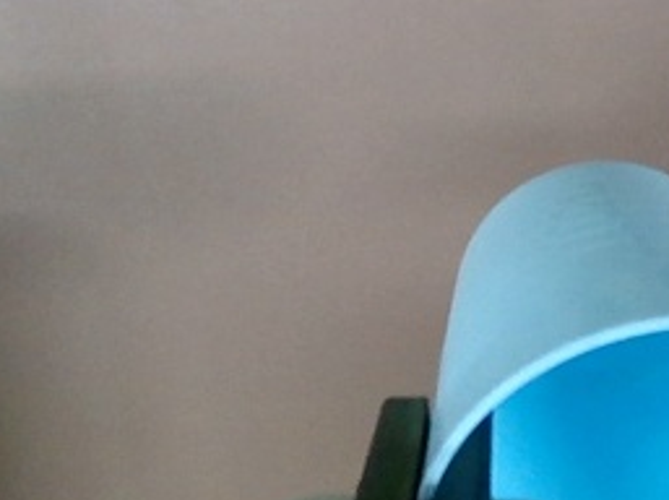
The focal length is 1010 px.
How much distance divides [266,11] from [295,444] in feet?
0.622

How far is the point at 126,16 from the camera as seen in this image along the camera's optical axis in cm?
40.2

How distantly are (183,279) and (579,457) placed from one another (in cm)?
26.0

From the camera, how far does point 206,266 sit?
0.437m

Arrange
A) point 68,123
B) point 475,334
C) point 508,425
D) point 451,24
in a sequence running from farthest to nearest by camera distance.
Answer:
1. point 68,123
2. point 451,24
3. point 508,425
4. point 475,334

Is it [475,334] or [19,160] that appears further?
[19,160]

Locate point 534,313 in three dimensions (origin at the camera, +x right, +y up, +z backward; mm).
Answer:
(29, -9, -143)

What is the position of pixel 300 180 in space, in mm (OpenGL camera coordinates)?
(-13, 29, -419)

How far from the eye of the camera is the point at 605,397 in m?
0.216

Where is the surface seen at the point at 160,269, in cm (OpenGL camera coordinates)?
(-7.0, -0.7, -44.0)

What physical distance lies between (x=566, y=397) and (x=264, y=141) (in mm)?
224

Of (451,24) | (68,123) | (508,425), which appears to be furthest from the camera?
(68,123)

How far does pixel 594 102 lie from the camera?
0.394 meters

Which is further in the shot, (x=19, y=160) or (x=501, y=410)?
(x=19, y=160)

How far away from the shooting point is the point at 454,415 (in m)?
0.141

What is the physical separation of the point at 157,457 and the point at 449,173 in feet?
0.594

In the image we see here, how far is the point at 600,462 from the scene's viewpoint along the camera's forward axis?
0.206 metres

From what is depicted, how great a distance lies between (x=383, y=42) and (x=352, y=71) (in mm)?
17

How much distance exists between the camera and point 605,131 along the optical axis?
1.307 feet

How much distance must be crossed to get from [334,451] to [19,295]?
149 millimetres

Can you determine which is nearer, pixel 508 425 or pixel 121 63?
pixel 508 425

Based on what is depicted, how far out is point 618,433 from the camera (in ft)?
0.685

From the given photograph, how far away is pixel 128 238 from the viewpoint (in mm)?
436
